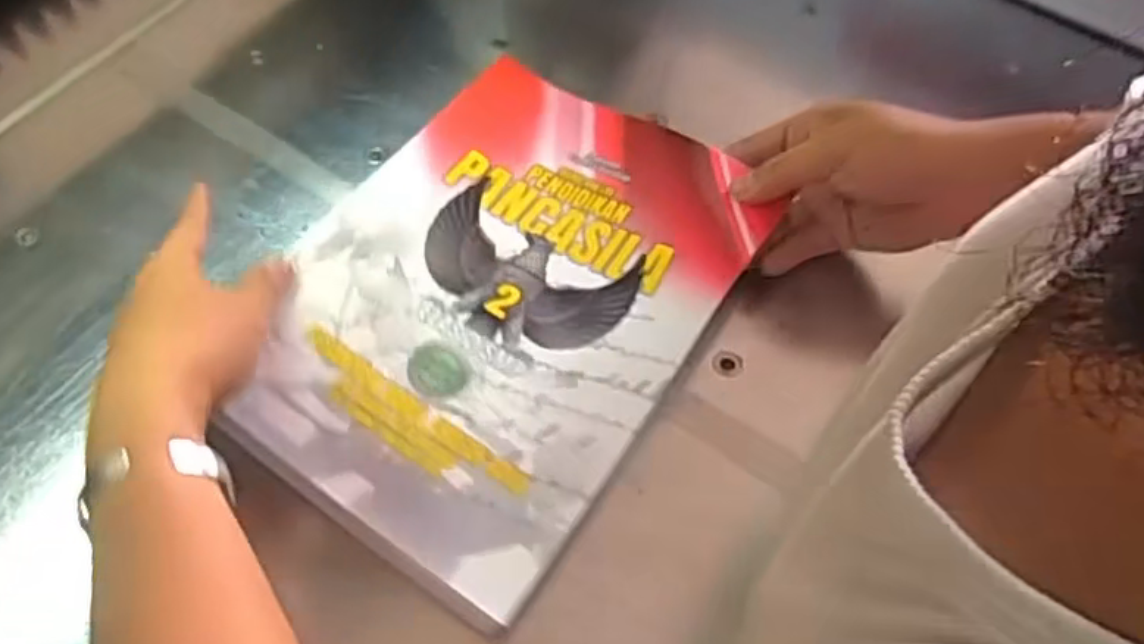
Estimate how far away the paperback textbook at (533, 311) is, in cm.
50.0
